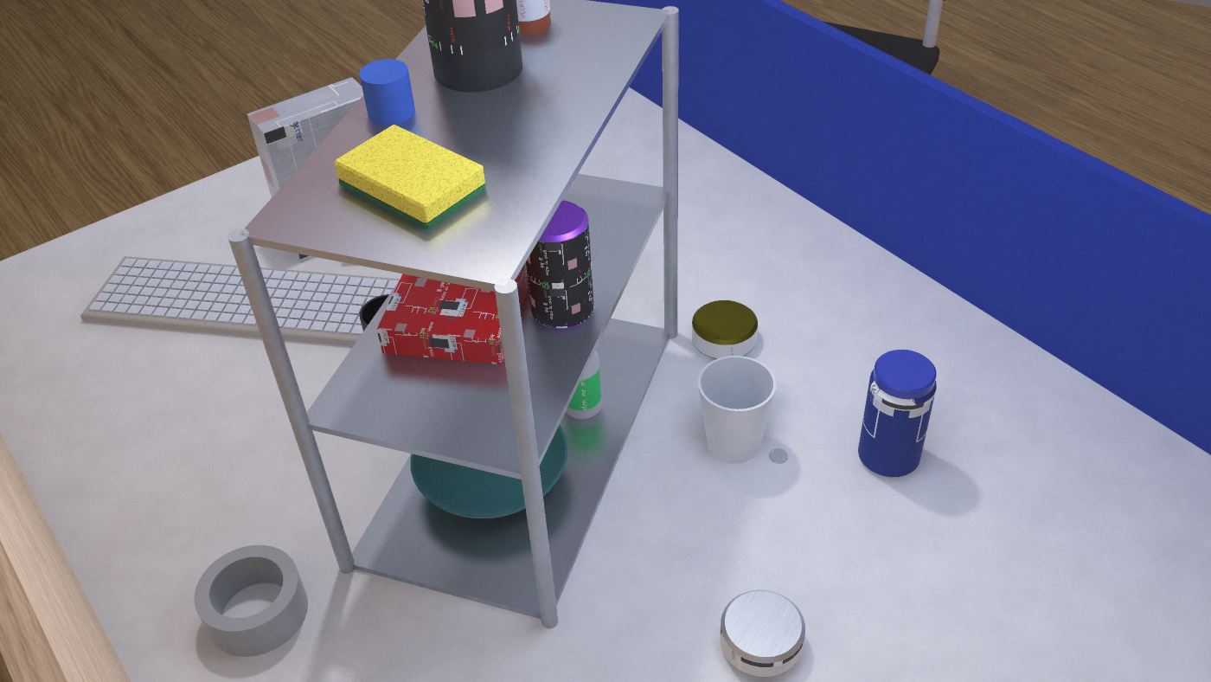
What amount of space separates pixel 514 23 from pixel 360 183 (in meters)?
0.234

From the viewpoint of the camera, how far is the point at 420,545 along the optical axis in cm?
127.6

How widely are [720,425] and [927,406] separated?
22.8cm

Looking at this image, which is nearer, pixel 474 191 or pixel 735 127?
pixel 474 191

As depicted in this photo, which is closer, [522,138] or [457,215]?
[457,215]

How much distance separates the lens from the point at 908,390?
1.230 m

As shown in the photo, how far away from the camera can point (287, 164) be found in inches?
61.32

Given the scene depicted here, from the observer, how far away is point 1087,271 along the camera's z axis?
1358 mm

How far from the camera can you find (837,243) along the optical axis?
5.397ft

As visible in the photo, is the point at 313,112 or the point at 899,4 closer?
the point at 313,112

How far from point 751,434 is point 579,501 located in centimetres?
21.1

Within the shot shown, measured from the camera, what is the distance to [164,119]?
131.58 inches

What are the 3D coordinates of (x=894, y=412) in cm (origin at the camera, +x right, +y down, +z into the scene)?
(31.6, 7.8, 125.1)

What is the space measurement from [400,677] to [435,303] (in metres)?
0.382

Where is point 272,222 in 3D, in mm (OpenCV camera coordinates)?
(-279, -99, 961)

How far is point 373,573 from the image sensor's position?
4.132 ft

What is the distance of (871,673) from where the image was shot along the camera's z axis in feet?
3.766
